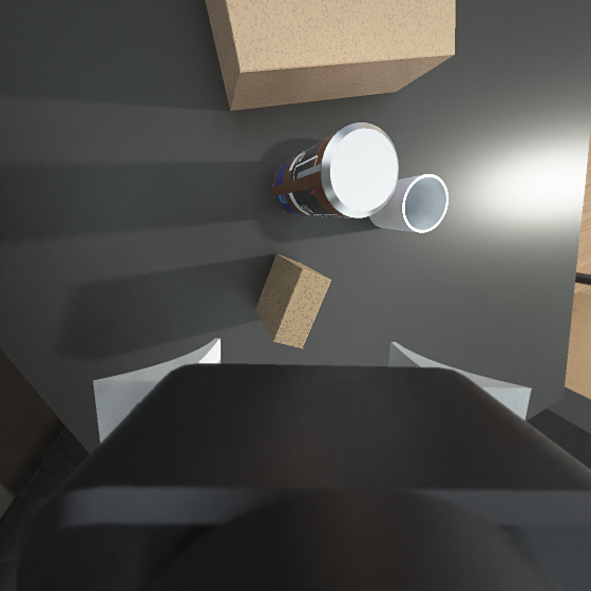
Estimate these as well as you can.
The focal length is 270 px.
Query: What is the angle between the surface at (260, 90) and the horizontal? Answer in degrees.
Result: 90 deg
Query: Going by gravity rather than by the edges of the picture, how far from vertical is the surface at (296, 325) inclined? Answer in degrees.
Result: 90 deg
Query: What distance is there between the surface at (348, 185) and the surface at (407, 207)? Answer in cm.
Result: 19 centimeters
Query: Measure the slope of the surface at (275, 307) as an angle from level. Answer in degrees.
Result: 90 deg
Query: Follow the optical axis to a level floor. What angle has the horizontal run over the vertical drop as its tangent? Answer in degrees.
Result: 24 deg
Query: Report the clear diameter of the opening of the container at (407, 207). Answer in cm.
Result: 5 centimeters
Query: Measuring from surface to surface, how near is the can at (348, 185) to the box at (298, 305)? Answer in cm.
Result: 4 centimeters
